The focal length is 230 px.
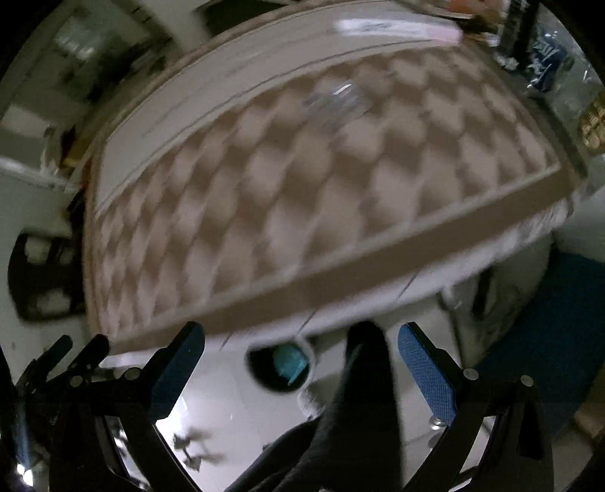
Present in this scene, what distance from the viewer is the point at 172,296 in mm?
277

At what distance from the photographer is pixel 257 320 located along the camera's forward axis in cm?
24.1

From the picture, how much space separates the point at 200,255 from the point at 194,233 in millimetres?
32

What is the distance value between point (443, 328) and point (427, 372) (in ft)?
3.176

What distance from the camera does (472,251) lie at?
191 millimetres

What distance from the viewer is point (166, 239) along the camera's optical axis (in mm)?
293

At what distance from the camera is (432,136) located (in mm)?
214

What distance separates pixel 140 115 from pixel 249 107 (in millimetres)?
351

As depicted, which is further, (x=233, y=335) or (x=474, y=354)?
(x=474, y=354)

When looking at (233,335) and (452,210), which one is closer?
(452,210)

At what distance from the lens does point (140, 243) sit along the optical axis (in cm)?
31.1

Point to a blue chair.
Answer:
(548, 348)

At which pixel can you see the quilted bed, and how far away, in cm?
(302,182), 24.8 cm

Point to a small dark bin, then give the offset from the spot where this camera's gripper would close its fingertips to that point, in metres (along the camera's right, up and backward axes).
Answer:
(281, 365), offset (-0.062, -0.333, -0.603)

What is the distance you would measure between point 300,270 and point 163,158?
311 millimetres

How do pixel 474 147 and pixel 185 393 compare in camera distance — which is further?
pixel 185 393

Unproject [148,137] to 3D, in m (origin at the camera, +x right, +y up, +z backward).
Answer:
(-0.307, 0.243, -0.355)

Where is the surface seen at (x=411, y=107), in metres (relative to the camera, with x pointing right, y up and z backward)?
(0.141, 0.189, -0.225)

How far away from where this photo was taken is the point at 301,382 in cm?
70.5

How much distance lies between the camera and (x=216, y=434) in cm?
103.7
